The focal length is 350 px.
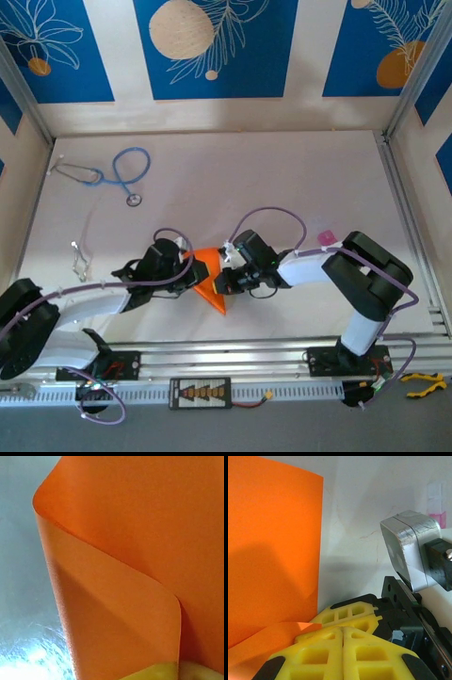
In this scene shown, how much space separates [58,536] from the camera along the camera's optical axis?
0.130 m

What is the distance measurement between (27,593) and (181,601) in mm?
101

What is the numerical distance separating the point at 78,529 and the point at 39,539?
0.036 m

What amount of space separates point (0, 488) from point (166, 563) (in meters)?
0.123

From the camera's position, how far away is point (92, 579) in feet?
0.387

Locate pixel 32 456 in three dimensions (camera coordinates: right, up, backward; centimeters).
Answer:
(-3.3, 4.8, -15.4)

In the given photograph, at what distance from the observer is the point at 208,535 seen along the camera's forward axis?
0.078m

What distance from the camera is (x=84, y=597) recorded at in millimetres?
122

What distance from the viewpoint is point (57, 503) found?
0.435 ft

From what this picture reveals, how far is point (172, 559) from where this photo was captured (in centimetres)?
9.0

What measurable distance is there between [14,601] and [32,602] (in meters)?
0.022

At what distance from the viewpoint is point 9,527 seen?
0.182 meters

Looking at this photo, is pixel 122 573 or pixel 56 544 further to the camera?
pixel 56 544

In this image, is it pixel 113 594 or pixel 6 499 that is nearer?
pixel 113 594

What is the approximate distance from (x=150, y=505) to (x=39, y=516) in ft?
0.196

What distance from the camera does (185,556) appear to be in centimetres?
8.6

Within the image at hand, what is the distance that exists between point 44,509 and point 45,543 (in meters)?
0.013

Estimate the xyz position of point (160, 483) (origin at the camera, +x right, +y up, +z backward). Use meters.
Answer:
(0.013, 0.022, -0.090)

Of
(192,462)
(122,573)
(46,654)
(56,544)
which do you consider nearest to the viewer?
(192,462)

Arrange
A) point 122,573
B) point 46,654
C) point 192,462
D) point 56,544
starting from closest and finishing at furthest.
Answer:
point 192,462, point 122,573, point 56,544, point 46,654

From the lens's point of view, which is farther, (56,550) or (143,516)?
(56,550)

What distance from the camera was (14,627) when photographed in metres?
0.191

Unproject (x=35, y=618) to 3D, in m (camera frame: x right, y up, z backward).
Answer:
(-0.035, -0.023, -0.169)
